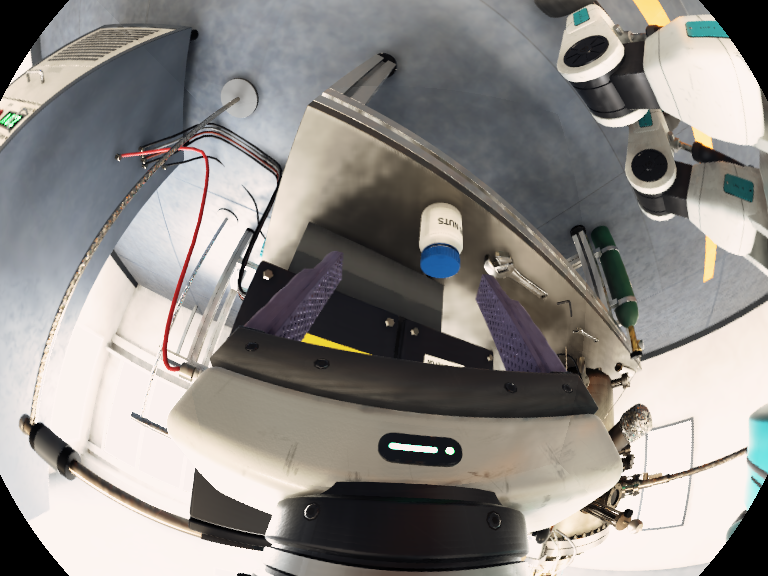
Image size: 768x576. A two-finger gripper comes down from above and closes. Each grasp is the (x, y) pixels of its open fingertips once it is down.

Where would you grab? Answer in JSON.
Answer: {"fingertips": [[413, 246], [469, 248]]}

